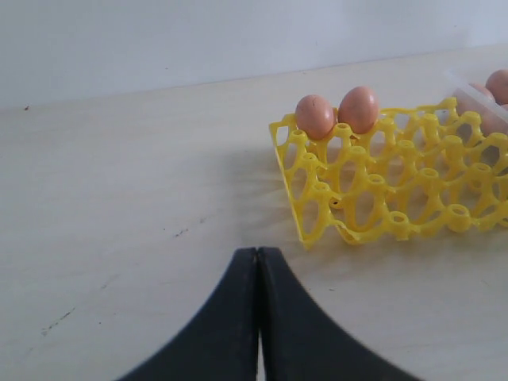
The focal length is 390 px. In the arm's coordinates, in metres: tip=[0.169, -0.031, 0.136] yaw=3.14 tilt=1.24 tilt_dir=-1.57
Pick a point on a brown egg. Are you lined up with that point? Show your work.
Brown egg: pixel (359, 109)
Where the gripper would land if it went straight down: below the image
Offset right in the image ≈ 0.109 m
Offset up in the image ≈ 0.290 m
Image right, in the arm's axes = (cos(yaw), sin(yaw)) = (cos(3.14), sin(3.14)) = (-1.000, 0.002)
Image up, in the arm's axes = (-sin(yaw), cos(yaw)) = (-0.002, -1.000)
Move = offset right * image right + offset up * image up = 0.109 * (-1.000, 0.002) + 0.290 * (-0.002, -1.000) = (-0.110, -0.290) m
Target = tip + move = (0.169, -0.031) + (-0.110, -0.290) = (0.059, -0.321) m
Length of the move = sqrt((-0.110)^2 + (-0.290)^2) = 0.310 m
Lined up (within 0.02 m)? 0.310 >= 0.02, so no
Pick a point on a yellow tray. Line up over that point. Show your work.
Yellow tray: pixel (448, 184)
Where the gripper would land if it went straight down: below the image
Offset right in the image ≈ 0.174 m
Offset up in the image ≈ 0.198 m
Image right, in the arm's axes = (cos(yaw), sin(yaw)) = (cos(3.14), sin(3.14)) = (-1.000, 0.002)
Image up, in the arm's axes = (-sin(yaw), cos(yaw)) = (-0.002, -1.000)
Move = offset right * image right + offset up * image up = 0.174 * (-1.000, 0.002) + 0.198 * (-0.002, -1.000) = (-0.174, -0.198) m
Target = tip + move = (0.169, -0.031) + (-0.174, -0.198) = (-0.005, -0.229) m
Length of the move = sqrt((-0.174)^2 + (-0.198)^2) = 0.264 m
Lined up already (within 0.02 m)? 0.264 >= 0.02, so no
